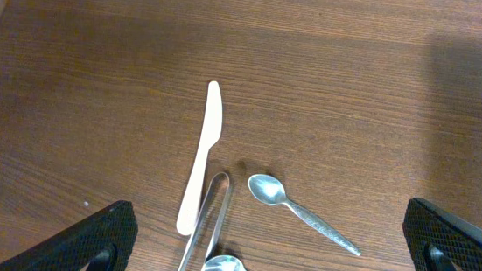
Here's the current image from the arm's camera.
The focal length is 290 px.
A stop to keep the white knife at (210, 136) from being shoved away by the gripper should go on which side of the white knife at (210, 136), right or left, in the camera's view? left
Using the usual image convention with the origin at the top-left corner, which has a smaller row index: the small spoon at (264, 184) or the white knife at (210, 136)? the white knife
